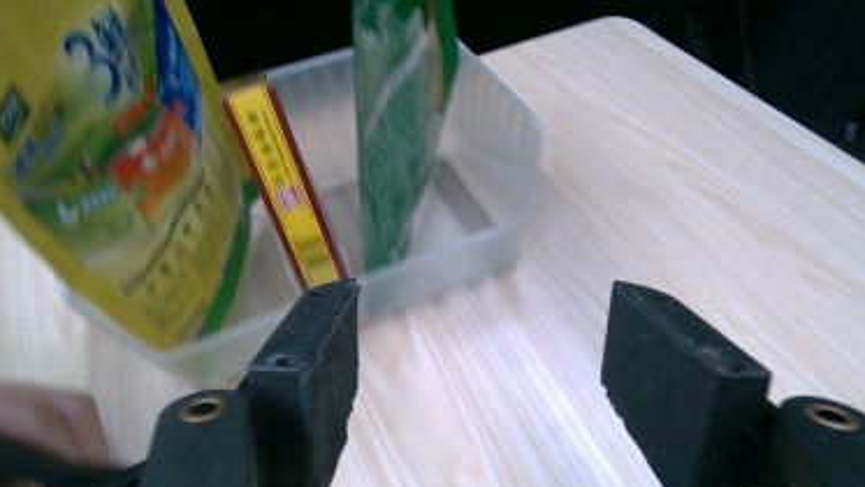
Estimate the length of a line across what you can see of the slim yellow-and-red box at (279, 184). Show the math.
Real span ≈ 2.2 cm
Edges: (262, 192), (307, 173)
Span in pixels = sqrt((307 - 262)^2 + (192 - 173)^2) = 49 px
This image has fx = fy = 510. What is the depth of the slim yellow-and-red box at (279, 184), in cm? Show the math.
Distance = focal length * real span / span in pixels = 510 * 2.2 / 49 = 22.9 cm
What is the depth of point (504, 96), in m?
0.284
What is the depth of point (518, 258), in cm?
32.3
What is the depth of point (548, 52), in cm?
47.0
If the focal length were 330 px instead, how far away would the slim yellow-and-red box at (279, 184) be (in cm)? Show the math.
Distance = focal length * real span / span in pixels = 330 * 2.2 / 49 = 14.8 cm
